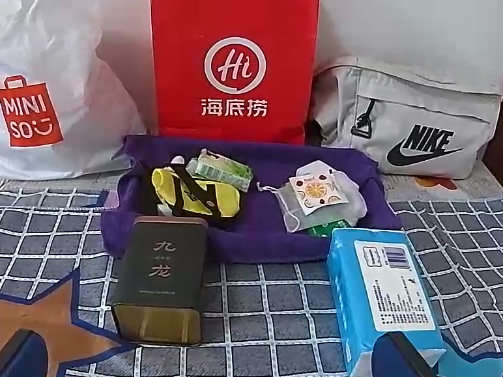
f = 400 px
After trading the spots of the blue tissue pack and the green packet seen at column 220, row 167, which way would the green packet seen at column 220, row 167 have moved in the picture, left or right?
A) right
B) left
-> A)
If you swept your gaze across the photo from one side edge to the other, which edge, right or left, should you start from to reach the blue tissue pack as early as possible?
A) right
B) left
-> A)
Would placing the dark green tea tin seen at column 161, row 280 require more free space than placing the white Miniso bag seen at column 34, row 88?
A) yes
B) no
-> B)
Treating the image as a 2D array with row 0 at the bottom, is the orange-print packet seen at column 318, row 193 in a higher-numbered row than the blue tissue pack?
A) yes
B) no
-> A)
From the camera's view, is it untrue that the yellow pouch is not to the left of the orange-print packet seen at column 318, row 193?
A) no
B) yes
-> B)
Scanning sideways across the image, starting from which edge, right or left, would the grey Nike bag seen at column 409, row 124 turn up later?
A) right
B) left
-> B)
